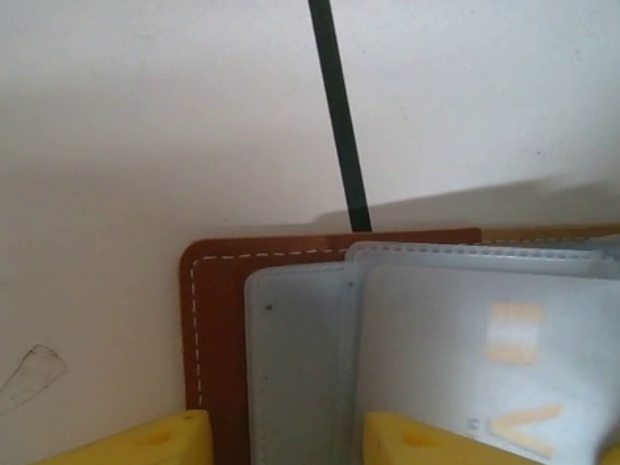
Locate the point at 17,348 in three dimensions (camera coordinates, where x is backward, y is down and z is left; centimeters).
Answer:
(-8.6, 2.0, 5.1)

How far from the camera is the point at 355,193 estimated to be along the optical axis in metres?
0.10

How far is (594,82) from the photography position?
10.9cm

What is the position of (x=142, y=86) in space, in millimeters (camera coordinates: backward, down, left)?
(-87, -25, 28)

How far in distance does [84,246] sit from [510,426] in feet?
0.27

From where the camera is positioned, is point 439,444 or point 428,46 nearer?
point 439,444

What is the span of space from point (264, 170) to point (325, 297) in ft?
0.08

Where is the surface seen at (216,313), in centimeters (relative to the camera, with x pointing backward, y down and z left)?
(-9.2, 1.5, 1.7)

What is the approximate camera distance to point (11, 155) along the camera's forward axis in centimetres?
8.3

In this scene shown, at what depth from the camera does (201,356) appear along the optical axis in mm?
93

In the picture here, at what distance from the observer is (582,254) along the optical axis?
0.09 metres

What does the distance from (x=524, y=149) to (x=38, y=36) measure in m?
0.09

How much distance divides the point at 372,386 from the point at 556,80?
2.77 inches

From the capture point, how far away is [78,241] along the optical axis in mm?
87

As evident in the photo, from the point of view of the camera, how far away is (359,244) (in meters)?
0.10

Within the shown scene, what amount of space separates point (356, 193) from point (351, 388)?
3.6cm

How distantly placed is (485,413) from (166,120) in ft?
0.25

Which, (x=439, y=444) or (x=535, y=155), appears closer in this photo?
(x=439, y=444)

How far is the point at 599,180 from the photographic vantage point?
0.11 meters

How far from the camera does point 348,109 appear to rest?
3.80 inches
